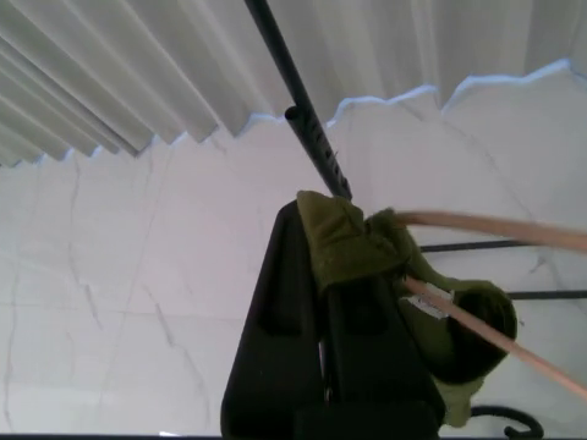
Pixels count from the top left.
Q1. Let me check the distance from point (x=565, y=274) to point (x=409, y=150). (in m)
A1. 0.57 metres

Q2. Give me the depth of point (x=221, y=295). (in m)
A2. 1.35 metres

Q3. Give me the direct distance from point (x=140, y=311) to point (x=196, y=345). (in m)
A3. 0.29 metres

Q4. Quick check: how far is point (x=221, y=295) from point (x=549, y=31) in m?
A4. 1.27 metres

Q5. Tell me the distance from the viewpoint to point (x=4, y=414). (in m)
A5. 1.38 metres

